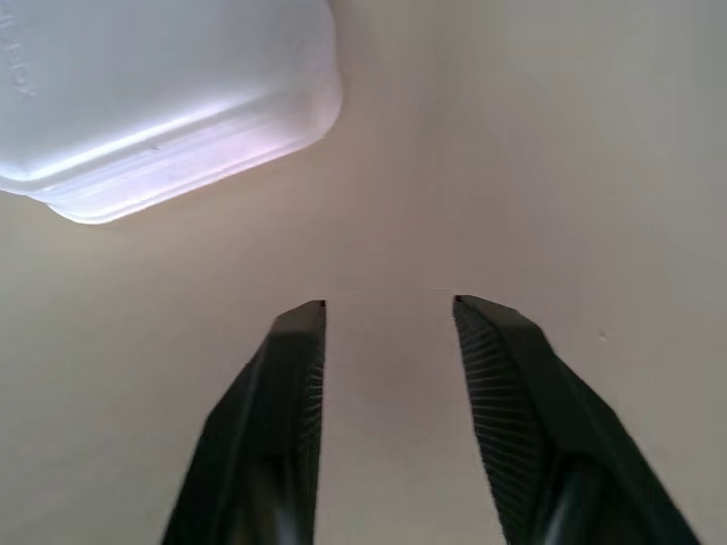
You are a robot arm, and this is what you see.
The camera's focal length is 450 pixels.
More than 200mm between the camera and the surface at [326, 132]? No.
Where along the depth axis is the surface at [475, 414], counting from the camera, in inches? The depth is 3.3in.
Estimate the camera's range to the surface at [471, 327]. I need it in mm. Approximately 86mm.
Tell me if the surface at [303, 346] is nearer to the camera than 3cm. No.
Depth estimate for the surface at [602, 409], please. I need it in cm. Around 6.3cm.
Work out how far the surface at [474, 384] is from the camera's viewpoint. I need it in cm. 8.4cm from the camera.
